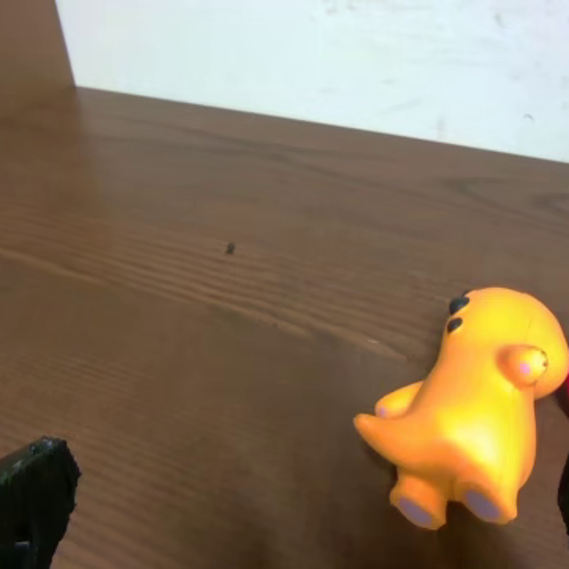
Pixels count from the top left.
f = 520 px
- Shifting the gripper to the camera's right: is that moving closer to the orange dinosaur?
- yes
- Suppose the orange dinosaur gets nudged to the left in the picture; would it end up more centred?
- yes
